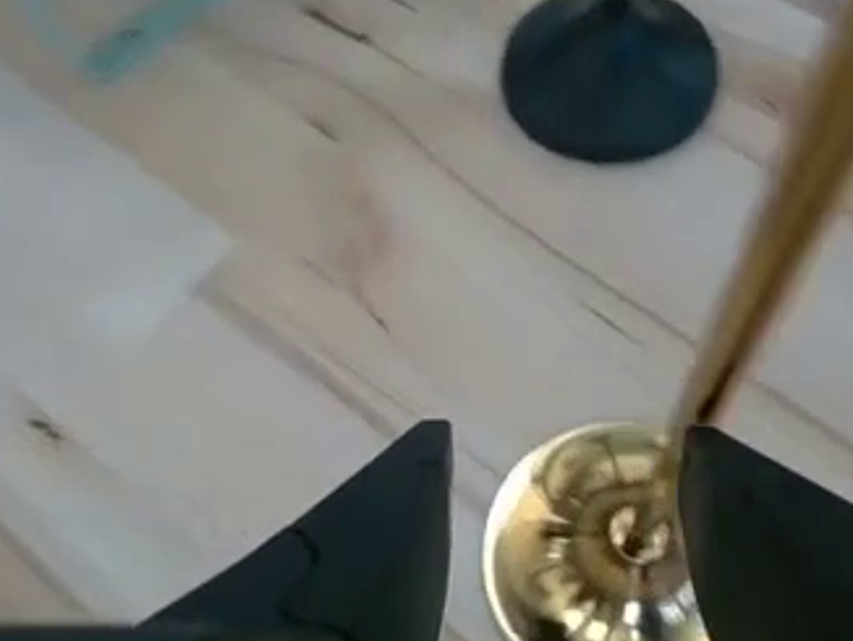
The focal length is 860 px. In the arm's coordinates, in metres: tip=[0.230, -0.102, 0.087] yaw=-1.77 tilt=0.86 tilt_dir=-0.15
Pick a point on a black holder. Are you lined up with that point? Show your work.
Black holder: at (610, 58)
Where the gripper would land if lowered vertically: (558, 599)
Gap right in the image ≈ 0.022 m
Gap up in the image ≈ 0.155 m
Image right, in the arm's axes = (cos(yaw), sin(yaw)) = (cos(-1.77), sin(-1.77)) = (-0.198, -0.980)
Image up, in the arm's axes = (-sin(yaw), cos(yaw)) = (0.980, -0.198)
Move = gap right * image right + gap up * image up = 0.022 * (-0.198, -0.980) + 0.155 * (0.980, -0.198) = (0.148, -0.052) m
Target = tip + move = (0.230, -0.102) + (0.148, -0.052) = (0.378, -0.154) m
Length of the move = sqrt(0.148^2 + (-0.052)^2) = 0.157 m
Lined up (within 0.02 m)? 0.157 >= 0.02, so no
